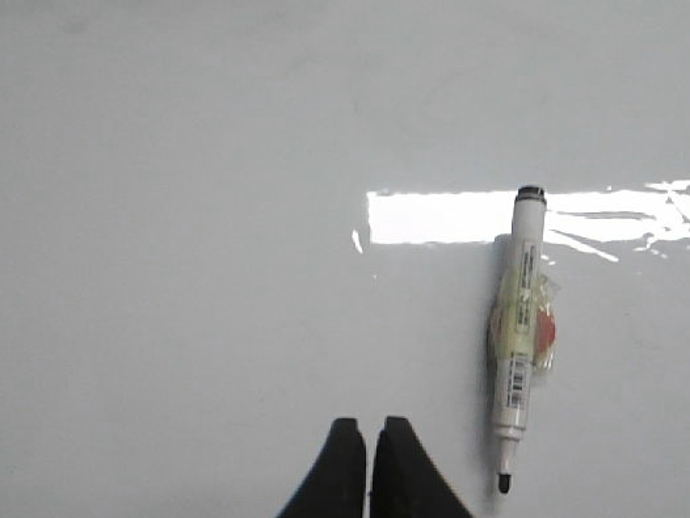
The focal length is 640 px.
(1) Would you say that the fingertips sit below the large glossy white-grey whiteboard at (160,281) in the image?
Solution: yes
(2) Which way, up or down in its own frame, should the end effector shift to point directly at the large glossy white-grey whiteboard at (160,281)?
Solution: down
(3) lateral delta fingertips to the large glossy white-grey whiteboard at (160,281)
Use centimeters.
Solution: left 9.6cm
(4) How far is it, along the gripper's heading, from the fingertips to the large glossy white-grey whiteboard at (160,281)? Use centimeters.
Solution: 19.1cm
